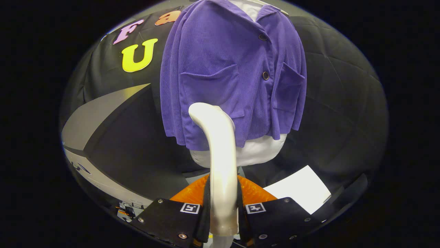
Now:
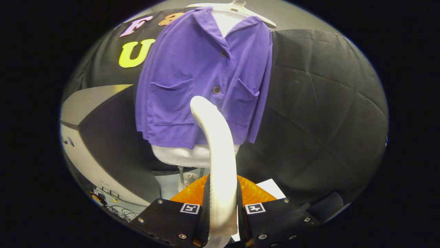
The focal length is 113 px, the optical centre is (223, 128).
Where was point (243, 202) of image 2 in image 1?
on the gripper
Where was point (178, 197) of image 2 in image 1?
on the gripper
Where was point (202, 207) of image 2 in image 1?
on the gripper
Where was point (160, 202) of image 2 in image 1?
on the gripper
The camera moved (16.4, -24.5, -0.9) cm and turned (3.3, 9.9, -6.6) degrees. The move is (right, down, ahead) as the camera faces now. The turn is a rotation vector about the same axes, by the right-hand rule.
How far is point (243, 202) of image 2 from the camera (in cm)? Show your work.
Same point in image 1: it moves with the camera, so can't triangulate
Depth by eye ≈ 7.9 cm
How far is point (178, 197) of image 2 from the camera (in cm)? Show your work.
Same point in image 1: it moves with the camera, so can't triangulate
Depth by eye ≈ 7.9 cm
